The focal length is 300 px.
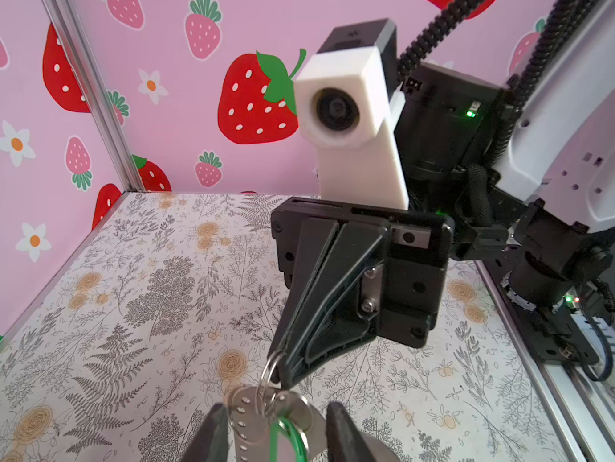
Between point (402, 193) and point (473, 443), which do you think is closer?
point (402, 193)

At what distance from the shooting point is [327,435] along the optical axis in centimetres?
8.8

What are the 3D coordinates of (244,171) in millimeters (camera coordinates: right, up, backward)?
(-155, 131, -713)

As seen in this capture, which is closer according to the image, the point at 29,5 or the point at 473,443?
the point at 473,443

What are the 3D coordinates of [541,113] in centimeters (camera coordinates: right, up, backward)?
(16.4, 7.7, -23.3)

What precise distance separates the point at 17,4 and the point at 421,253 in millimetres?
692

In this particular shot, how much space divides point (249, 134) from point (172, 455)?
0.553 m

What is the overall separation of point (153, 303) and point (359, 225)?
410mm

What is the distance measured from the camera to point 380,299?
6.78 inches

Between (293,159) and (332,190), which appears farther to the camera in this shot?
(293,159)

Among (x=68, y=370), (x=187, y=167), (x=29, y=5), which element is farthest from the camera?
(x=187, y=167)

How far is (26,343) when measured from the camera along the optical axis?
388 millimetres

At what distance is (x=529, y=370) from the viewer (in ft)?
1.290

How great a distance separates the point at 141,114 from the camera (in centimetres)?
63.8

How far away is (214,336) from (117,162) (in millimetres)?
513

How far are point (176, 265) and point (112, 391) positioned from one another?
0.208 m

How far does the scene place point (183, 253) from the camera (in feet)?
1.740

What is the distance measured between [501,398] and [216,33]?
67.6cm

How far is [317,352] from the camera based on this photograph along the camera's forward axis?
0.455ft

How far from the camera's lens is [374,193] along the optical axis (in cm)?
17.5

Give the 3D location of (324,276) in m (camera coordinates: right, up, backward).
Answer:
(0.007, -0.020, -0.141)

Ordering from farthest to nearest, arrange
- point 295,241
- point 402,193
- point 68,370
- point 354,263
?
1. point 68,370
2. point 295,241
3. point 402,193
4. point 354,263

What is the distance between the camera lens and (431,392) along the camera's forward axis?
36.6cm
